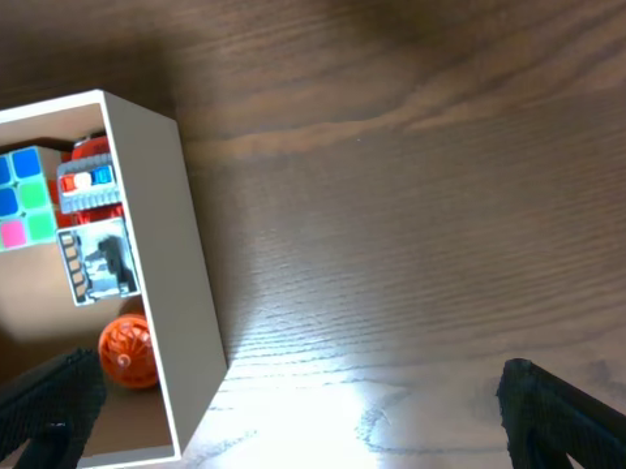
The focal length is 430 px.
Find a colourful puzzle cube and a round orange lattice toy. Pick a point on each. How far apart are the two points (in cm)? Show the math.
Colourful puzzle cube: at (9, 207), depth ≈ 25.1 cm
Round orange lattice toy: at (125, 349), depth ≈ 28.0 cm
Offset across the image ≈ 11.0 cm
Depth offset = 28.0 − 25.1 = 2.9 cm
Straight-line distance = √(offset across the image² + depth offset²) = √(11.0² + 2.9²) = 11.4 cm
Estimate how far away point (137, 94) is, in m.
0.296
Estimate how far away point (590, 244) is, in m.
0.282
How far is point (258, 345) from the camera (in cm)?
30.9
